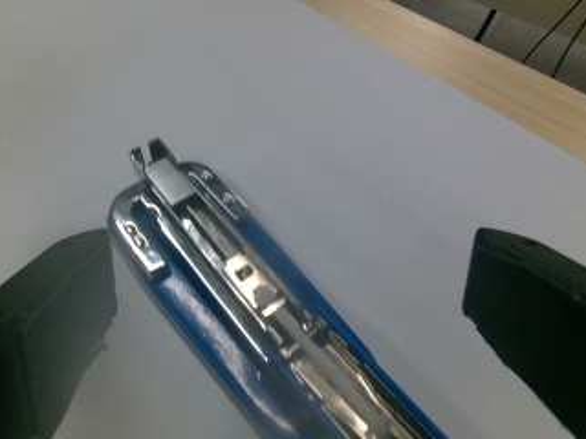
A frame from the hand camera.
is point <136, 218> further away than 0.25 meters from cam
no
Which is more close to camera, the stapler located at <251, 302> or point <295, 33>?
the stapler located at <251, 302>
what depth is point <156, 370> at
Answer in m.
0.149 meters
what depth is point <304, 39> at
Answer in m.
0.292 meters
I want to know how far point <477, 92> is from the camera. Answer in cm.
30.7 centimeters
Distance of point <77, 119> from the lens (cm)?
22.6 centimeters
